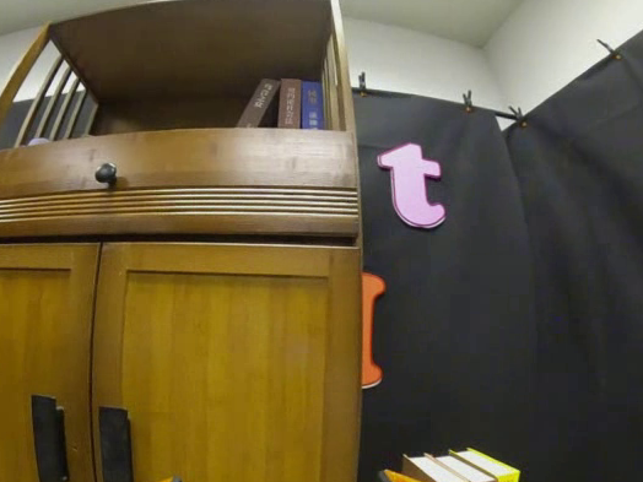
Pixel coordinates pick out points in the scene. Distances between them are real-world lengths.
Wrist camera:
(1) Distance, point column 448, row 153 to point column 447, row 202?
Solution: 22.0 cm.
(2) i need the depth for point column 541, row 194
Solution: 114.3 cm.
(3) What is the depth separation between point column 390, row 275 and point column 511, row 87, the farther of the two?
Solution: 82.2 cm.
